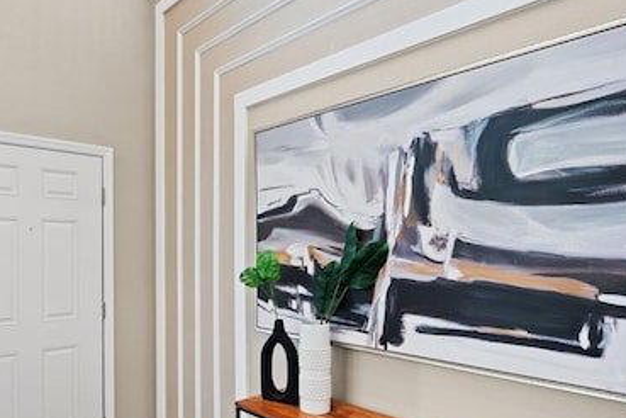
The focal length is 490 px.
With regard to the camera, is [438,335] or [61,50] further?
[61,50]

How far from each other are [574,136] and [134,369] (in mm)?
2705

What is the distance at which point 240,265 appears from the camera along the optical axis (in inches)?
97.8

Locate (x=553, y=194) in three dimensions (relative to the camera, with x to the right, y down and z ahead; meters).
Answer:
(0.67, -0.04, 1.52)

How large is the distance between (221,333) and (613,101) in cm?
196

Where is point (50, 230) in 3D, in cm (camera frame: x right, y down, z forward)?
(-152, 12, 266)

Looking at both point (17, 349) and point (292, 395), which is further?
point (17, 349)

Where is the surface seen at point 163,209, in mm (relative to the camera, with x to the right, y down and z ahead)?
(-968, 6, 3069)

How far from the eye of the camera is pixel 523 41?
1.64 metres

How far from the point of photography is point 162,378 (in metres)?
3.01

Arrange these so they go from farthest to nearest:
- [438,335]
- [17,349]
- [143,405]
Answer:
[143,405], [17,349], [438,335]

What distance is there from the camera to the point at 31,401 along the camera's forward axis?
254cm

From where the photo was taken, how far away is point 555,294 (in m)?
1.51

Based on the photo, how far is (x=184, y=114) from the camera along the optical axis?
9.69 ft

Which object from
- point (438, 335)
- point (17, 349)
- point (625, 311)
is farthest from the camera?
point (17, 349)

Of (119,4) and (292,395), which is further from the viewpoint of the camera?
(119,4)

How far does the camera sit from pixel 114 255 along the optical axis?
295 centimetres

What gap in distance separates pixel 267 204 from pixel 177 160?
945 mm

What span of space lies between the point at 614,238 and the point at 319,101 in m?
1.21

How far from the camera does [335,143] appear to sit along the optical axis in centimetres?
208

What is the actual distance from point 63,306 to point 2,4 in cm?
173

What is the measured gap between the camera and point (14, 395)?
248 cm

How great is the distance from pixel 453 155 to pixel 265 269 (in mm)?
818
